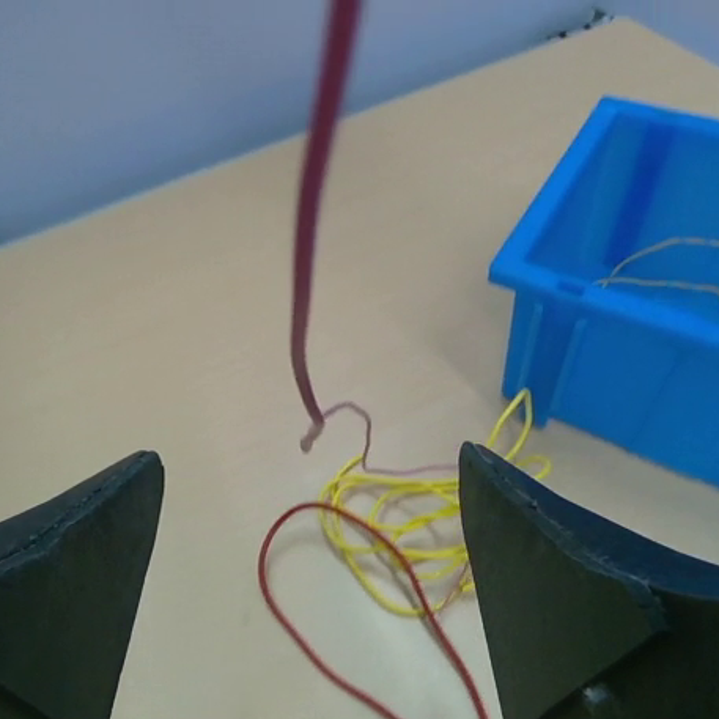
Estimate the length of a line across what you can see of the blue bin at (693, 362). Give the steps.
Real span ≈ 18.8 cm
Edge pixels: (660, 109), (660, 463)
Span in pixels = 463 − 109 = 354 px
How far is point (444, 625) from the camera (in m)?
0.298
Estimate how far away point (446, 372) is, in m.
0.384
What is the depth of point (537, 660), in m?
0.094
